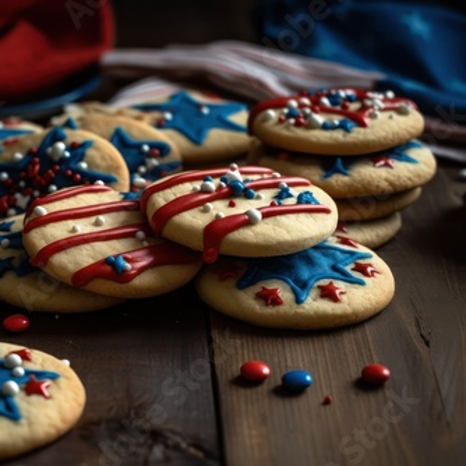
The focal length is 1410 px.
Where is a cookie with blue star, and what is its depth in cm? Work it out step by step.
Location: (300, 286)
Edges: (197, 292), (394, 282)
Span in the image = √((394 - 197)² + (292 - 282)²) = 197 px
Actual span ≈ 7.3 cm
Depth = focal length · actual span / span in the image = 1410 · 7.3 / 197 = 52.2 cm
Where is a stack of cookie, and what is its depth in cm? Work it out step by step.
Location: (349, 154)
Edges: (257, 105), (419, 191)
Span in the image = √((419 - 257)² + (191 - 105)²) = 183 px
Actual span ≈ 7.6 cm
Depth = focal length · actual span / span in the image = 1410 · 7.6 / 183 = 58.6 cm
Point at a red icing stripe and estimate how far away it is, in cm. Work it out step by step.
Location: (243, 219)
Edges: (204, 240), (325, 205)
Span in the image = √((325 - 204)² + (240 - 205)²) = 126 px
Actual span ≈ 4.6 cm
Depth = focal length · actual span / span in the image = 1410 · 4.6 / 126 = 51.5 cm
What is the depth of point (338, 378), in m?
0.491
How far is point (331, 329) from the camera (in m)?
0.517
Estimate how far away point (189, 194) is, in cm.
53.6
